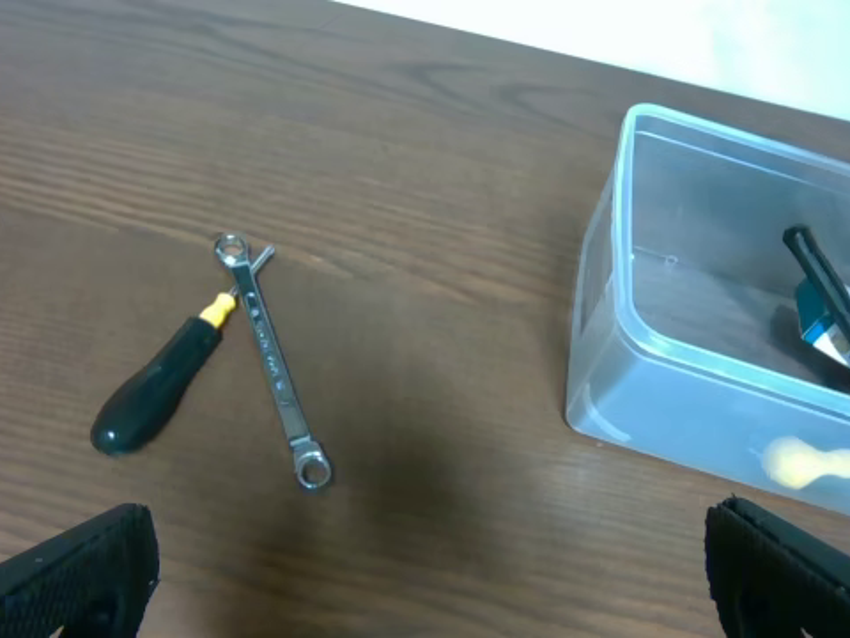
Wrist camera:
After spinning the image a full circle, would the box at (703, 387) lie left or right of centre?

right

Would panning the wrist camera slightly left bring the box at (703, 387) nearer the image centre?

no

